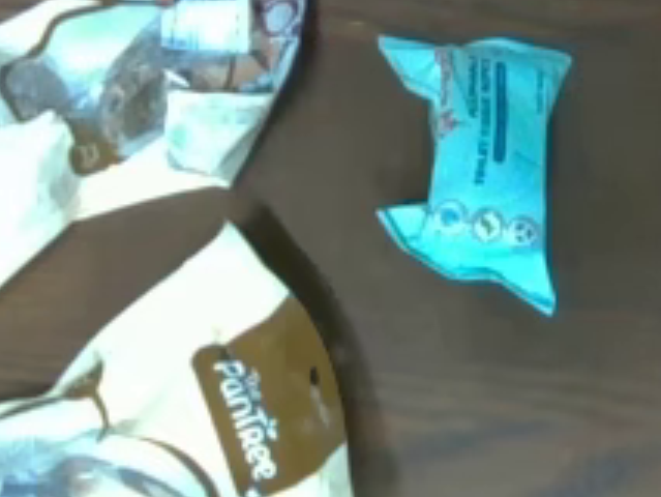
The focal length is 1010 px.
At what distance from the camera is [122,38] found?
0.48 metres

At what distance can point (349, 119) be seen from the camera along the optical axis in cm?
48.0

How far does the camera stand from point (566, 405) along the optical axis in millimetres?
420

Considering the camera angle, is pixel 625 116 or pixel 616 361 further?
pixel 625 116

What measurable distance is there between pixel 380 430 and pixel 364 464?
0.02m

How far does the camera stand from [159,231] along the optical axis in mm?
482

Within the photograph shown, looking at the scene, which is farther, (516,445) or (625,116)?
(625,116)

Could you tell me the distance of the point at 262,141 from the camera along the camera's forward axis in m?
0.48

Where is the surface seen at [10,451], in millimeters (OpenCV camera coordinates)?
(-137, 87, 428)

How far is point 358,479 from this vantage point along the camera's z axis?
1.401 ft

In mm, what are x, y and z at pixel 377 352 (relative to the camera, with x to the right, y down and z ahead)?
(21, 46, 443)

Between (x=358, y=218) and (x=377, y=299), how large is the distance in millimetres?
39

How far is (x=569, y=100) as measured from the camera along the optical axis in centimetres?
46.0

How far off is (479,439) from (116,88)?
22.7 cm

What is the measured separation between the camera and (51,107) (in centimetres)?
47.8

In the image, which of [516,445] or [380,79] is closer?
[516,445]

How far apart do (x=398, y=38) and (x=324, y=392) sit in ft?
0.59
